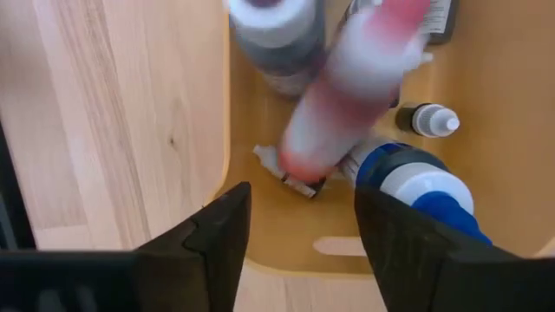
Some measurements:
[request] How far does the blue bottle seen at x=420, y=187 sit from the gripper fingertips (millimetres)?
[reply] Estimated at 42 mm.
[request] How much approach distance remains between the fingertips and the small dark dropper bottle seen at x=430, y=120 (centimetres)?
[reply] Approximately 4.7 cm.
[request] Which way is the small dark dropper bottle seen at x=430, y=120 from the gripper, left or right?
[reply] Right, no doubt.
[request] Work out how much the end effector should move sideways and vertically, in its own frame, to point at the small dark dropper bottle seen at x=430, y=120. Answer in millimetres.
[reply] The gripper should go 70 mm right and 22 mm up.
